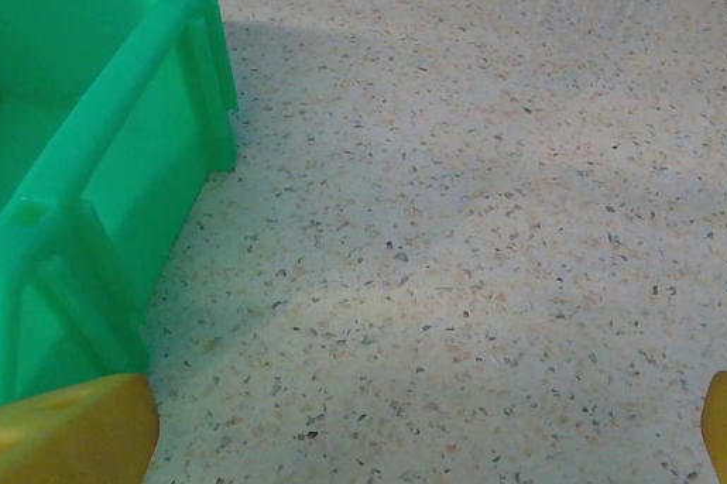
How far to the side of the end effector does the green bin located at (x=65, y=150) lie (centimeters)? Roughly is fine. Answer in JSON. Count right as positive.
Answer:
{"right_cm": -8}
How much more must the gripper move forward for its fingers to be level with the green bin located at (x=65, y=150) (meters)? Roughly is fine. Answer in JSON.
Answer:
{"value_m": 0.05}
